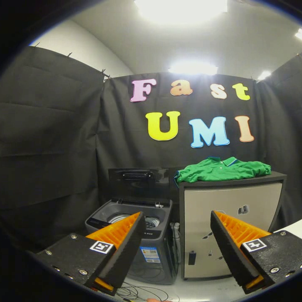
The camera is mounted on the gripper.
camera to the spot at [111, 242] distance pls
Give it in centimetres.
8.4 cm

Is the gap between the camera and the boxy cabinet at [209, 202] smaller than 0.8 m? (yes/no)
yes

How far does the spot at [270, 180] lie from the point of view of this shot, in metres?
0.309 m

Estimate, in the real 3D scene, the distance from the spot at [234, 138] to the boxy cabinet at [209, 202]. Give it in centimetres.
100.0 cm

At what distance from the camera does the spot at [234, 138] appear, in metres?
1.102 m

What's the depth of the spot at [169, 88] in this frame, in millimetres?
1338 mm

